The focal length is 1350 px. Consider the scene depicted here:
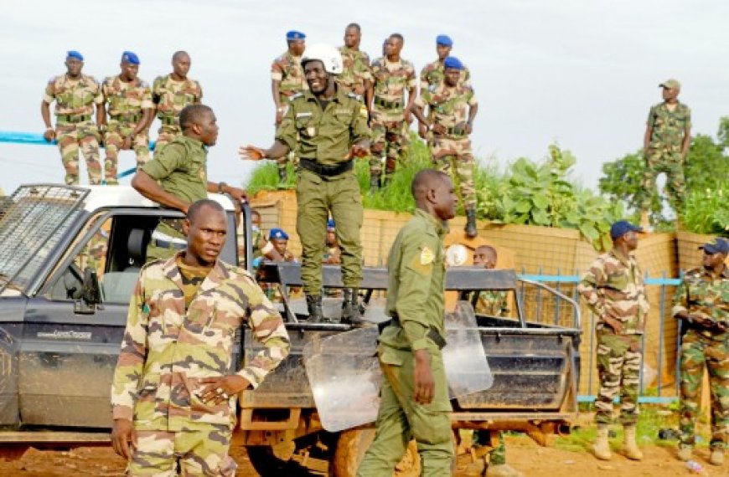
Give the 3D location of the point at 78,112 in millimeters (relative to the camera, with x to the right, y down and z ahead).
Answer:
(-3383, -1491, 15992)

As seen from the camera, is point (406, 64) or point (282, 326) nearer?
point (282, 326)

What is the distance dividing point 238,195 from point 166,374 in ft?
9.62

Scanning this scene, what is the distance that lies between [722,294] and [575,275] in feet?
9.95

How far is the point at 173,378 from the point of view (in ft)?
18.9

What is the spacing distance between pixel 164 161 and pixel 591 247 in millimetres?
8146

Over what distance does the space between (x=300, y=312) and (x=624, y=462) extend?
3473mm

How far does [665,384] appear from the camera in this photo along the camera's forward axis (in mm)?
14766

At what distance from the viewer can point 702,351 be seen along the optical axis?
39.1 feet

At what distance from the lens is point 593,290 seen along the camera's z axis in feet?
37.7

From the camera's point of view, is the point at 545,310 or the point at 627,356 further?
the point at 545,310

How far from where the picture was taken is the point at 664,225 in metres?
19.1

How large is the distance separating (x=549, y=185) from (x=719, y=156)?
17.3 meters

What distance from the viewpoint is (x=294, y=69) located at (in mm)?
16562

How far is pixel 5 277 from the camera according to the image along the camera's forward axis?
7.88 m

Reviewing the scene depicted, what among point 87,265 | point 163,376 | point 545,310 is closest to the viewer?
point 163,376

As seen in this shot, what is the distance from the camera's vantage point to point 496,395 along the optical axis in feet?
28.4

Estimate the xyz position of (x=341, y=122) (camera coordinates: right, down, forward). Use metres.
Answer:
(-0.16, -0.81, 9.41)

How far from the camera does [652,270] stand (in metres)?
15.8

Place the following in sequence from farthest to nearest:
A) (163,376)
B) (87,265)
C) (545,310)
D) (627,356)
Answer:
(545,310)
(627,356)
(87,265)
(163,376)

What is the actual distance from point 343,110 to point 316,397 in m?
2.28

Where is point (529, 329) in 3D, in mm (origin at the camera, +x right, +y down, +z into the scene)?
(1058, 584, 8688)

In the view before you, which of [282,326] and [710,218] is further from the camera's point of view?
[710,218]
